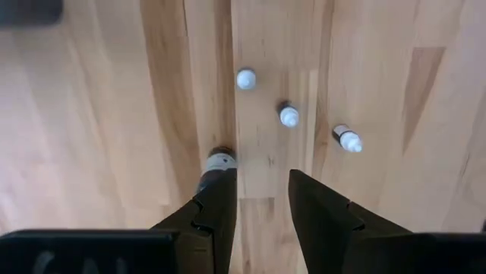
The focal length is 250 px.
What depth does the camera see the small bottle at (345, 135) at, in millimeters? Roughly 252mm.
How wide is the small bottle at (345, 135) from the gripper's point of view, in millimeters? Roughly 19mm.
